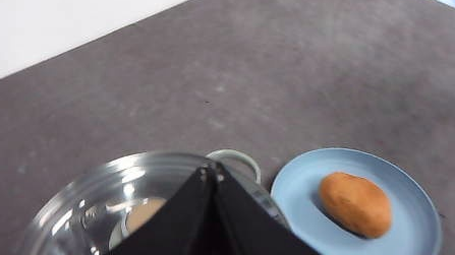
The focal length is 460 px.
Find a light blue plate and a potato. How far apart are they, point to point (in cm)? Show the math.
Light blue plate: at (412, 239), depth ≈ 55.6 cm
Potato: at (356, 203), depth ≈ 53.9 cm
Gap in the image plane ≈ 8.6 cm
Depth gap = 55.6 − 53.9 = 1.7 cm
Straight-line distance = √(gap in the image plane² + depth gap²) = √(8.6² + 1.7²) = 8.8 cm
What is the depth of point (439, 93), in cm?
77.6
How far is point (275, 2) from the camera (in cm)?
103.5
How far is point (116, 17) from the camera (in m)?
0.938
